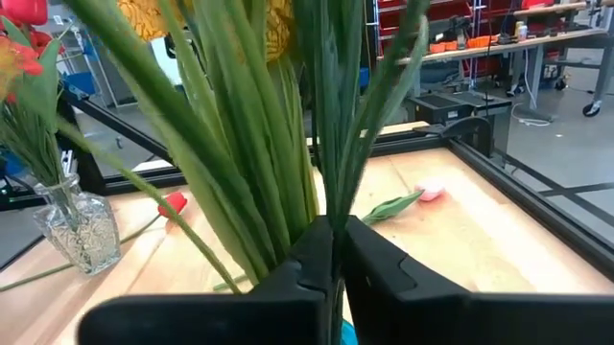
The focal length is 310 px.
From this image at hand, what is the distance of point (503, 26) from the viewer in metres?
3.054

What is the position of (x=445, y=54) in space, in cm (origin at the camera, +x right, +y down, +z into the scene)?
(125.6, -109.6, 280.0)

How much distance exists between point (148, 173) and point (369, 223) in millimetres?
506

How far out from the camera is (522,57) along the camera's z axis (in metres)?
3.363

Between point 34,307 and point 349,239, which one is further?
point 34,307

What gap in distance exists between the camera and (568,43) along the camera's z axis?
288.2 cm

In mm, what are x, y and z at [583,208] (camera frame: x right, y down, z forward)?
(1560, 193, 1730)

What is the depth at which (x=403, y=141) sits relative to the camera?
25.15 inches

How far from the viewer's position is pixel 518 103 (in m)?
3.547

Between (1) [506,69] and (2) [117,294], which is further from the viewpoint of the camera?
(1) [506,69]

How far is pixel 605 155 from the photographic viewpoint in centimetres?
224.5

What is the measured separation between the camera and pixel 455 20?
120.54 inches

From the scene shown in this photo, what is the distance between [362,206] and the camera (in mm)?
463

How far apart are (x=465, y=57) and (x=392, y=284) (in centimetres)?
331.9

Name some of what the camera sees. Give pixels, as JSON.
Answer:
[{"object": "blue vase", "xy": [347, 332]}]

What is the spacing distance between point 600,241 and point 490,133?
1.018 ft

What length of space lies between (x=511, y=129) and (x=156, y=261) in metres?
3.386

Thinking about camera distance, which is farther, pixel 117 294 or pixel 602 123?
pixel 602 123
